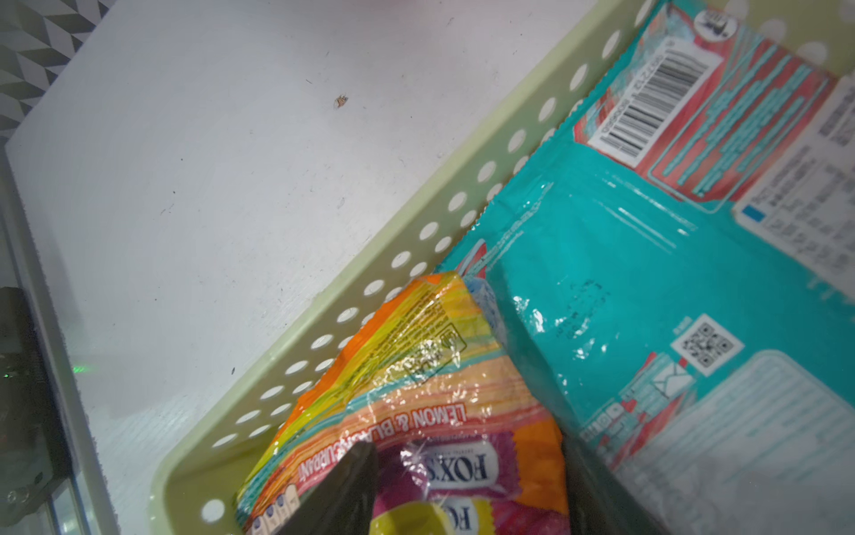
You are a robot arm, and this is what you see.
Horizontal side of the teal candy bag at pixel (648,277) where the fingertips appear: left
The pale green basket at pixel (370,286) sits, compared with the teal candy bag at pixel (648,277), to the left in the photo.
